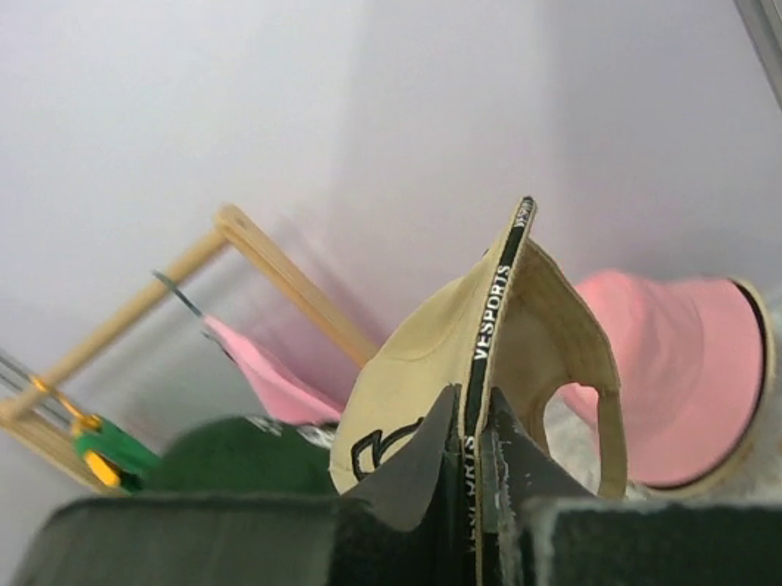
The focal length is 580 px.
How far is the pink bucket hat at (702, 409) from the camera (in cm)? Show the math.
Real size ≈ 21.4 cm
Opposite edges: (667, 284), (721, 477)
Size in pixels = √((721 - 667)² + (477 - 284)²) = 200 px
Depth = focal length · real size / size in pixels = 580 · 21.4 / 200 = 62.1 cm
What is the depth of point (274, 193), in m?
0.795
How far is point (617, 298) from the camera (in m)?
0.619
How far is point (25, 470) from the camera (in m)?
0.890
